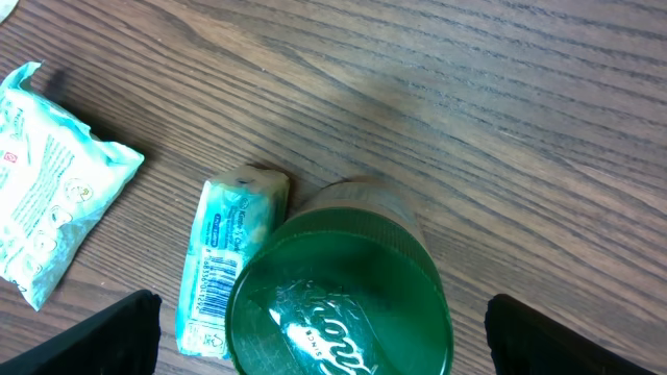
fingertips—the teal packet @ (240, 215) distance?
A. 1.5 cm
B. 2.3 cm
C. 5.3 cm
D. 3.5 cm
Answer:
C.
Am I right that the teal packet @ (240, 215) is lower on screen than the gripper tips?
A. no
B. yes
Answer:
A.
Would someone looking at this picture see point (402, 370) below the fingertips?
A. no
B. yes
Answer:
B.
